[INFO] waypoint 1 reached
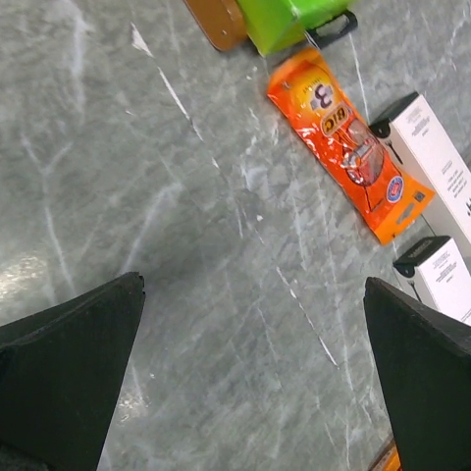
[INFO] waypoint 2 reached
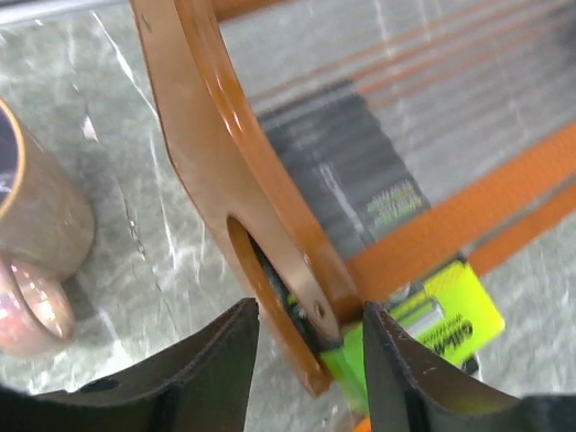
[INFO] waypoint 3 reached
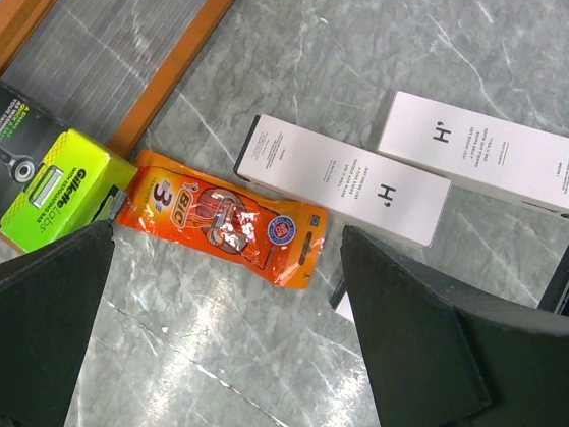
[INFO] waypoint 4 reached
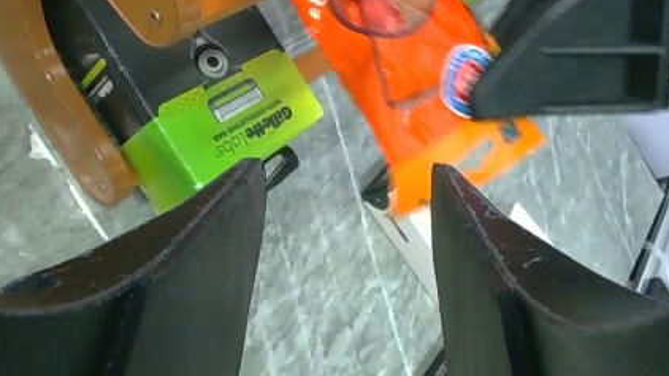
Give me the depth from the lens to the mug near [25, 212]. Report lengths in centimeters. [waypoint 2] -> ~19 cm
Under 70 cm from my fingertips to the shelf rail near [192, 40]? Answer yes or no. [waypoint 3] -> yes
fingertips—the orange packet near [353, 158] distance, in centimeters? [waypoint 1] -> ~22 cm
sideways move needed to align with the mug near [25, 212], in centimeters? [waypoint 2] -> left by 13 cm
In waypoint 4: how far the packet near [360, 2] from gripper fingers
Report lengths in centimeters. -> ~8 cm
